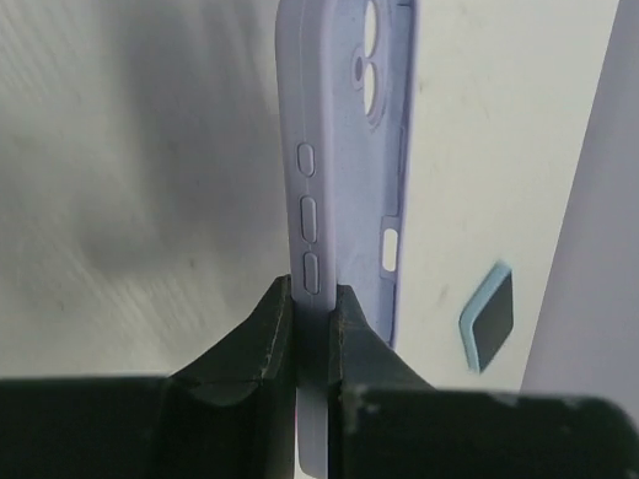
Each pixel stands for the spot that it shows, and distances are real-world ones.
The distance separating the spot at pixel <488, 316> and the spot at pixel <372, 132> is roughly 368 millimeters.
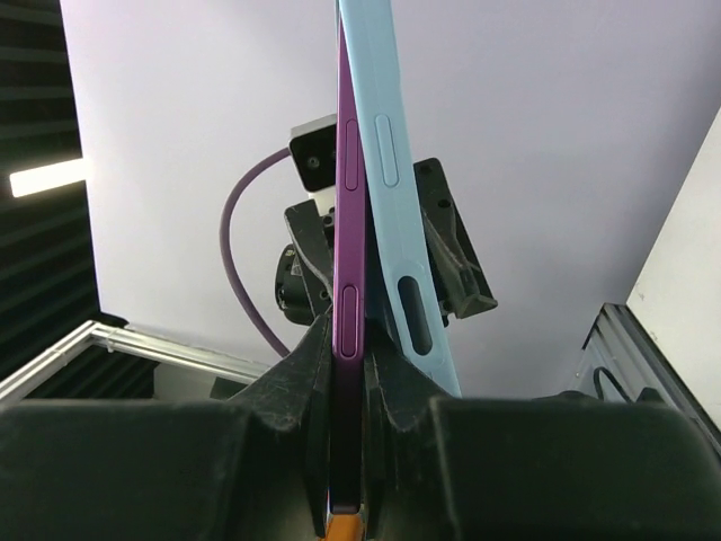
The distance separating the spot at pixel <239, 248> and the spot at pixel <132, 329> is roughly 322 millimeters.
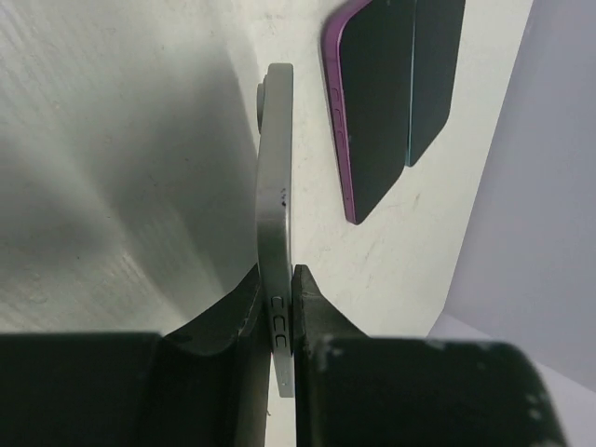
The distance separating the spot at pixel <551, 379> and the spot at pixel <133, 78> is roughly 1043 millimeters.
